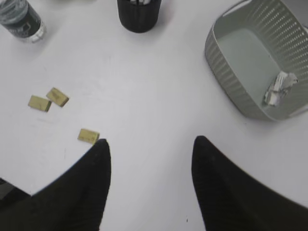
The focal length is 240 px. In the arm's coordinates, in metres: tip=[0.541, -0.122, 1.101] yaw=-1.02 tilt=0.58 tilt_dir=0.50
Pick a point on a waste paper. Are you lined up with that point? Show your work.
Waste paper: at (279, 87)
Going straight down, the gripper lands at: (144, 145)
Error right in the image ≈ 0.256 m
Error up in the image ≈ 0.108 m
Image right, in the arm's axes = (cos(yaw), sin(yaw)) = (cos(-1.02), sin(-1.02)) = (0.523, -0.852)
Image up, in the arm's axes = (-sin(yaw), cos(yaw)) = (0.852, 0.523)
Move = error right * image right + error up * image up = 0.256 * (0.523, -0.852) + 0.108 * (0.852, 0.523) = (0.226, -0.162) m
New position = tip + move = (0.541, -0.122) + (0.226, -0.162) = (0.767, -0.284) m
Length of the move = sqrt(0.226^2 + (-0.162)^2) = 0.278 m
Lined up (within 0.02 m)? 0.278 >= 0.02, so no
